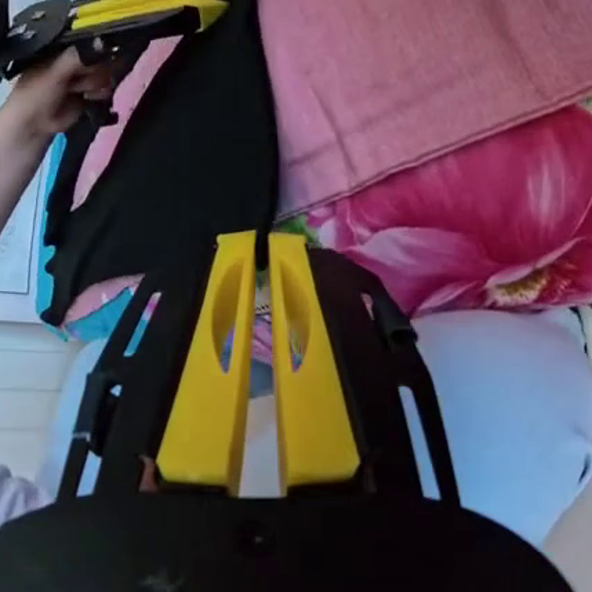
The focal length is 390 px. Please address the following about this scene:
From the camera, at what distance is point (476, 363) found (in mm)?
198

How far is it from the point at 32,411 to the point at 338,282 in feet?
6.491

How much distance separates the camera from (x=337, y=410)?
7.4cm

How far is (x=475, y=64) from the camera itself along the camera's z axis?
0.136 metres

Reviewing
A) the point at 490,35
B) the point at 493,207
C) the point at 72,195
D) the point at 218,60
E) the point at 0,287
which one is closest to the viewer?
the point at 490,35

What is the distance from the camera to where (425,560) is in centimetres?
4.8

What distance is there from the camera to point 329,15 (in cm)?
18.4

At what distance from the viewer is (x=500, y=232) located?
164mm

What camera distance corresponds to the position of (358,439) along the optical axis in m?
0.069

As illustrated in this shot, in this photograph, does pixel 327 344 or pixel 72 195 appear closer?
pixel 327 344

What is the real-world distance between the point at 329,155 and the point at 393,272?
0.077 meters

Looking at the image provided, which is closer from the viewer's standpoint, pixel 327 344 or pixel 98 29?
pixel 327 344

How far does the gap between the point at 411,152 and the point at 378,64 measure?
0.158ft

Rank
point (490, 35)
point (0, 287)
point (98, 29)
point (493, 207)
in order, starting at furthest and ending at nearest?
1. point (0, 287)
2. point (98, 29)
3. point (493, 207)
4. point (490, 35)

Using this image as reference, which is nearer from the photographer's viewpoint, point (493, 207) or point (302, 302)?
point (302, 302)

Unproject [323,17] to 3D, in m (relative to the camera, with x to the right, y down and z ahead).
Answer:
(0.019, -0.158, 0.187)

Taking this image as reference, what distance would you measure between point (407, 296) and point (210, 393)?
0.594ft

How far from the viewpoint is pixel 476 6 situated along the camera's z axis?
0.418 feet

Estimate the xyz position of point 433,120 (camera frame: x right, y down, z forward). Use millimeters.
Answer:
(63, -76, 157)

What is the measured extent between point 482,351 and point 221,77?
25.7 cm

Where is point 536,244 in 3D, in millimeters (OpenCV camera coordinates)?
(108, -19, 157)

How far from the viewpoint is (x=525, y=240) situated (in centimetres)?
15.9

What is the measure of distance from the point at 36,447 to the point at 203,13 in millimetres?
1964
